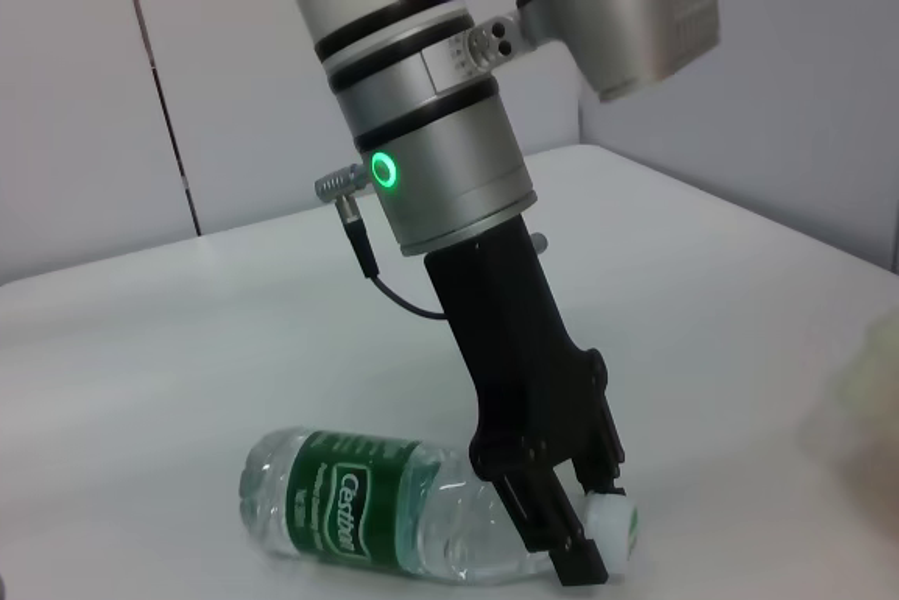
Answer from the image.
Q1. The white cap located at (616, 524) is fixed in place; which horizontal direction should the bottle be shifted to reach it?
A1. Right

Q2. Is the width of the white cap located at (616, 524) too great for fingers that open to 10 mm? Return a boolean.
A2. True

